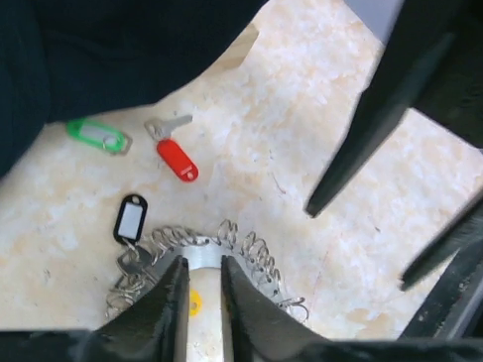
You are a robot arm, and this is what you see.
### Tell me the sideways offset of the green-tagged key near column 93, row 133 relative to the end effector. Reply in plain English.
With respect to the gripper tips, the lateral displacement of the green-tagged key near column 93, row 133 is 98 millimeters left.

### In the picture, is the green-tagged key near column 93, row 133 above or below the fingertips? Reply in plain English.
In the picture, the green-tagged key near column 93, row 133 is above the fingertips.

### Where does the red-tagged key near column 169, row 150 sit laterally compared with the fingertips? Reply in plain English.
The side offset from the fingertips to the red-tagged key near column 169, row 150 works out to 34 millimeters left.

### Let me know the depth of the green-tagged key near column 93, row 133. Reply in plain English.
Along the camera's viewing axis, the green-tagged key near column 93, row 133 is 335 millimeters out.

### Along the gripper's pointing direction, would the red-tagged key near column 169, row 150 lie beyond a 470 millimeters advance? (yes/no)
No.

